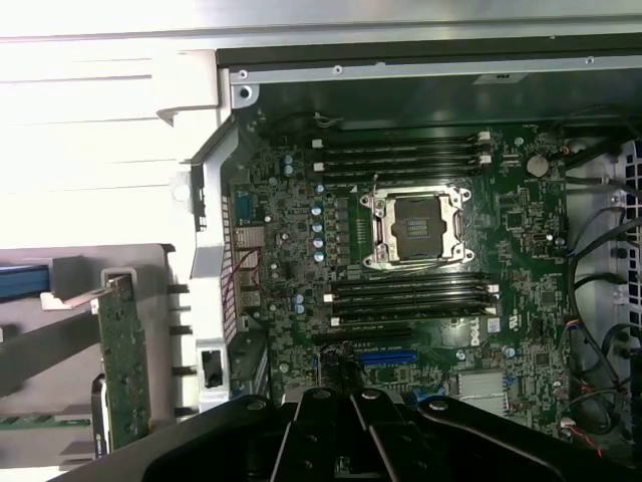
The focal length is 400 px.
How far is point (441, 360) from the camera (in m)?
0.367
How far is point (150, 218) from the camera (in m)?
0.374
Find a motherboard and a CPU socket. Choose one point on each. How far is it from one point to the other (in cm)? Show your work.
Motherboard: at (408, 248), depth ≈ 35.9 cm
CPU socket: at (417, 226), depth ≈ 35.9 cm
Offset in the image plane ≈ 2.2 cm
Depth offset = 35.9 - 35.9 = 0.0 cm
Total distance = sqrt(offset in the image plane^2 + depth offset^2) = sqrt(2.2^2 + 0.0^2) = 2.2 cm
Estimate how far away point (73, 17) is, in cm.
36.6
